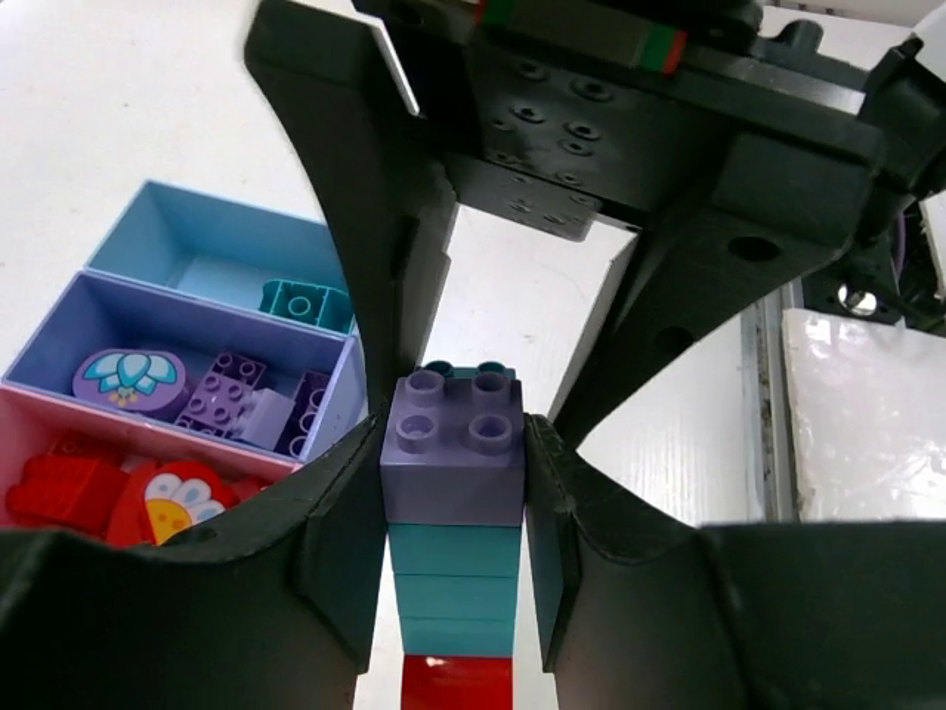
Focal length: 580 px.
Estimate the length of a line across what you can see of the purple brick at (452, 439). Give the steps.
Physical size ≈ 3.5 cm
Edges: (451, 524), (454, 379)
Size in the image = √((454 - 451)² + (524 - 379)²) = 145 px
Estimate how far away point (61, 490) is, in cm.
29.5
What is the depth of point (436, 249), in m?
0.153
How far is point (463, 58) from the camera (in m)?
0.099
